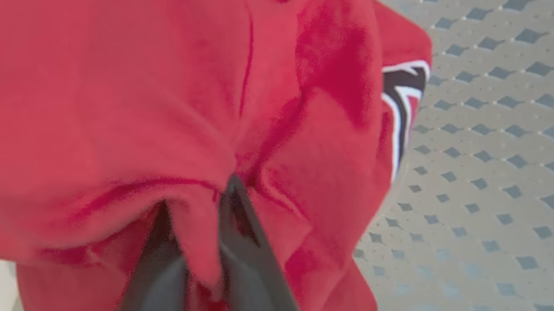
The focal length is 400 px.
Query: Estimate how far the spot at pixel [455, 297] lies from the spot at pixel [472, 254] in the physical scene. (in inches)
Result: 0.8 inches.
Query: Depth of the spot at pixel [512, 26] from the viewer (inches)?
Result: 6.0 inches.
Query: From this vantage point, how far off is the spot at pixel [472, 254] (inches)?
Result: 6.7 inches.
